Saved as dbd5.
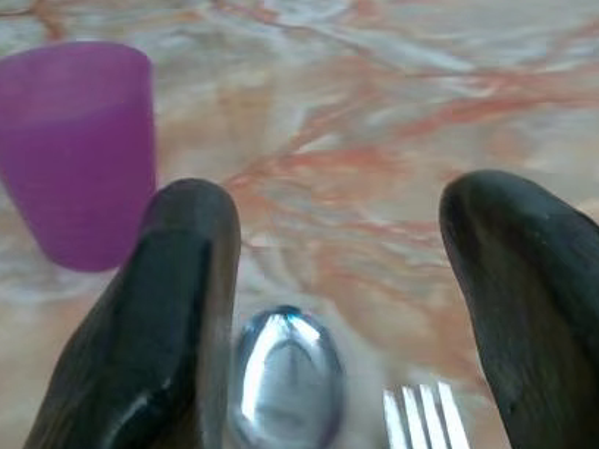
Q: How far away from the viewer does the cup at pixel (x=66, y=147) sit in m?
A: About 0.202 meters
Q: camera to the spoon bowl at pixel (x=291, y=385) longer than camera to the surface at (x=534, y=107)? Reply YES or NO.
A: NO
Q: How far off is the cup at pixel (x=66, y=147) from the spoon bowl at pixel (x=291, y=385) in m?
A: About 0.113 meters
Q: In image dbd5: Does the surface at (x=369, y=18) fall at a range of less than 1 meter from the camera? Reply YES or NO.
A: YES
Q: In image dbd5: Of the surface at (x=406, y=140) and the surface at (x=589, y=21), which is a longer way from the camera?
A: The surface at (x=589, y=21)
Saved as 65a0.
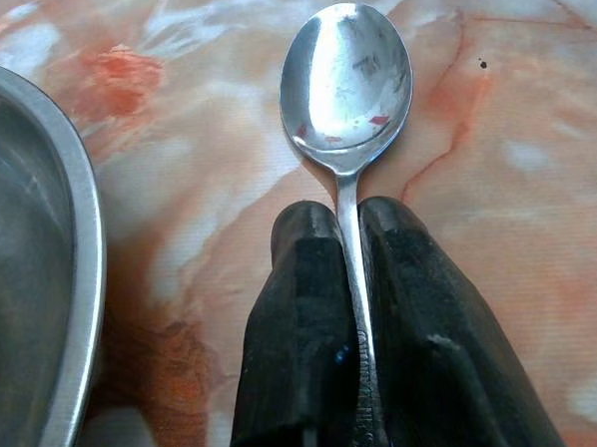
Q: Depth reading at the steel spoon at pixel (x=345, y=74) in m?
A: About 0.138 meters
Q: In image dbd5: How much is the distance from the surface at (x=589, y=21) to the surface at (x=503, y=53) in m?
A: About 0.105 meters
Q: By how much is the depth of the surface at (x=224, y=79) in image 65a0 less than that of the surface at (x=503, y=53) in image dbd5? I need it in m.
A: 0.289 meters
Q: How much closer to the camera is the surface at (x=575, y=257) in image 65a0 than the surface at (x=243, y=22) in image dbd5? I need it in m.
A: 0.397 meters
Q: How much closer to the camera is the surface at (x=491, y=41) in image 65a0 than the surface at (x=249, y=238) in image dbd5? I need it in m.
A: 0.133 meters
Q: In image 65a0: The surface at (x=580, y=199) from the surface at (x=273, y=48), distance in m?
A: About 0.106 meters
